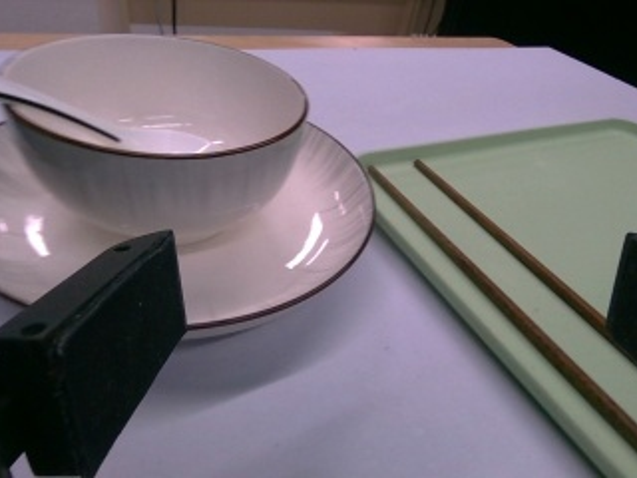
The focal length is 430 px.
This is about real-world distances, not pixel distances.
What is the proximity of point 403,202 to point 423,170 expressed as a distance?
0.153 feet

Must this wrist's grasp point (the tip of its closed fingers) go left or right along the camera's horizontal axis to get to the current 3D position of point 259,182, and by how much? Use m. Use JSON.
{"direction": "left", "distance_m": 0.040}

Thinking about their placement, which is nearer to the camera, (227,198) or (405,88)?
(227,198)

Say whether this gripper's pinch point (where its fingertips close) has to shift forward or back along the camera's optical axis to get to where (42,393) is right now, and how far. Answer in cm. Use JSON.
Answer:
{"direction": "back", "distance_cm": 5.3}

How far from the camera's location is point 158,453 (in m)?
0.146

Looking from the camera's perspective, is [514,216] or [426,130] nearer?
[514,216]

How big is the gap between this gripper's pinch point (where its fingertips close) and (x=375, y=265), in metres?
0.117

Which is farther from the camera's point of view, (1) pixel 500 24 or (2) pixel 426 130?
(1) pixel 500 24

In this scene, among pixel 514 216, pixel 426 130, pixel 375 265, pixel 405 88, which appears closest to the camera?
pixel 375 265

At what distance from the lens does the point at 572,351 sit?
198 mm

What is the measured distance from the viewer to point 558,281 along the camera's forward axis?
8.98 inches

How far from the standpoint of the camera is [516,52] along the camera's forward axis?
1.950ft

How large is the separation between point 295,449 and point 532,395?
10.1 cm

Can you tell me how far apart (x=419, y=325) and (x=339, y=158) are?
0.346ft

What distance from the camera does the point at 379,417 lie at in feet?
0.538

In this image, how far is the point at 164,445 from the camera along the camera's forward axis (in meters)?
0.148

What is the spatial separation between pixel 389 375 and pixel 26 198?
0.179 meters

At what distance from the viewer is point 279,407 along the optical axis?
16.2cm

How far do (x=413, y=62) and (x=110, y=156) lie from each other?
419 millimetres

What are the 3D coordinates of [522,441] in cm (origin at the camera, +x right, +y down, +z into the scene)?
(8.0, 8.0, 16.3)

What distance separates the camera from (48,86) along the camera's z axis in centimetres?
19.1

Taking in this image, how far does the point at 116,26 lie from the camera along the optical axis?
4.960 feet

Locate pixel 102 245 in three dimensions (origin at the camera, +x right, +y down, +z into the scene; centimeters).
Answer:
(-9.4, 0.3, 19.6)

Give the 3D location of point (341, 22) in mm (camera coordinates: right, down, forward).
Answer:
(91, -836, 1666)

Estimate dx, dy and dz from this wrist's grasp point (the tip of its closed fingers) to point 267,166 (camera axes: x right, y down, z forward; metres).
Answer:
(-0.037, -0.029, 0.053)

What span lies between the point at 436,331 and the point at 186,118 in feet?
0.551

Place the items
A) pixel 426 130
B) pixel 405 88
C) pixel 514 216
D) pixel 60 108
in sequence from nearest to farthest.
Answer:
1. pixel 60 108
2. pixel 514 216
3. pixel 426 130
4. pixel 405 88
